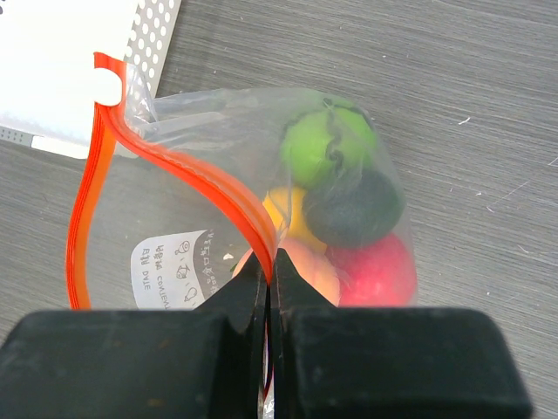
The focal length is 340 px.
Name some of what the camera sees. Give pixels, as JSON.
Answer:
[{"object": "red-orange zipper", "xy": [88, 202]}]

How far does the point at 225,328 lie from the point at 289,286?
0.058 metres

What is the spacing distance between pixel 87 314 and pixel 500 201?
0.377m

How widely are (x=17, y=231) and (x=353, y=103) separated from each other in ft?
1.320

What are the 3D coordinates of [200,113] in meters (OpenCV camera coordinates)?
(-0.078, -0.106, 0.361)

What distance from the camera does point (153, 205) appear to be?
1.216ft

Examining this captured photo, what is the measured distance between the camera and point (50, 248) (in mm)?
386

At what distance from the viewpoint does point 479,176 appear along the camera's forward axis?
33.0 centimetres

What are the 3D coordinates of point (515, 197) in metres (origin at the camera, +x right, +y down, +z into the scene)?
(0.232, -0.015, 0.325)

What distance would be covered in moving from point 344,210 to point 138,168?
22.6 centimetres

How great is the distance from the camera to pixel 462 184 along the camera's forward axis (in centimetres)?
33.2

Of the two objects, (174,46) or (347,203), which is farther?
(174,46)

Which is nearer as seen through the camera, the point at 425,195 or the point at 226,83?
the point at 425,195

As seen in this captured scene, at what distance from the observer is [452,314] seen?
0.111ft

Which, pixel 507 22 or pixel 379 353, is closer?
pixel 379 353

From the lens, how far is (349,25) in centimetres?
34.8

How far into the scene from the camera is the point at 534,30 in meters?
0.326

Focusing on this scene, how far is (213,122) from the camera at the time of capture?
1.176 feet
